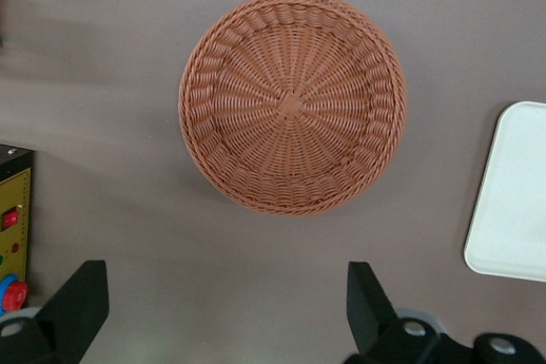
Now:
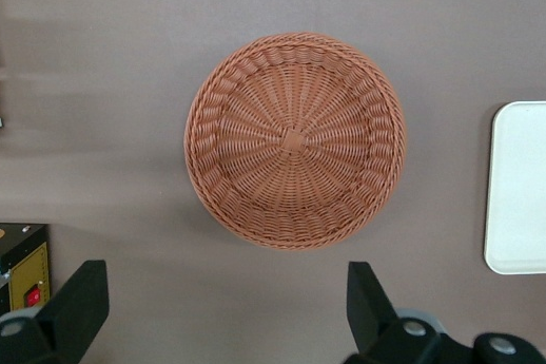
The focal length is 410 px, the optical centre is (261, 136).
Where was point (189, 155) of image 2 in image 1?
[182, 103]
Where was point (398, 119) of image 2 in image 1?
[401, 99]
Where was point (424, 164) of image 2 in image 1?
[420, 150]
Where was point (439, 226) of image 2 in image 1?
[423, 215]
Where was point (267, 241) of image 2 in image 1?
[248, 201]
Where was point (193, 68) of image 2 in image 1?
[200, 14]
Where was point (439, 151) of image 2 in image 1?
[437, 140]
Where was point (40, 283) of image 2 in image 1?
[19, 206]
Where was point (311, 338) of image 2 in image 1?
[278, 303]
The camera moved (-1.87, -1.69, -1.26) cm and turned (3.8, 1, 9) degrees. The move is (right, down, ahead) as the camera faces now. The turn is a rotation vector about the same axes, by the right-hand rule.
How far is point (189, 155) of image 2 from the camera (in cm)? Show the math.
Same point in image 1: (182, 103)
Lens distortion: small
With the camera's turn undone = (182, 103) rotated by (-3.8, -1, -9) degrees = (173, 143)
Parallax in x = 173 - 189 = -16 px
Pixels from centre = 173 - 261 = -88 px
Depth = (focal length * move right - pixels from centre * move ahead) / parallax = (410 * (-1.87) - (-88) * (-1.26)) / (-16) = (-766.7 - 110.88) / (-16) = -877.58 / (-16) = 54.8 cm
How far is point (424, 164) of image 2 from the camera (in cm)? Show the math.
Same point in image 1: (420, 150)
Lens distortion: small
With the camera's turn undone = (420, 150) rotated by (-3.8, -1, -9) degrees = (415, 153)
Parallax in y = 153 - 164 = -11 px
Pixels from centre = 153 - 136 = 17 px
Depth = (focal length * move down - pixels from centre * move ahead) / parallax = (410 * (-1.69) - 17 * (-1.26)) / (-11) = (-692.9 - (-21.42)) / (-11) = -671.48 / (-11) = 61.0 cm
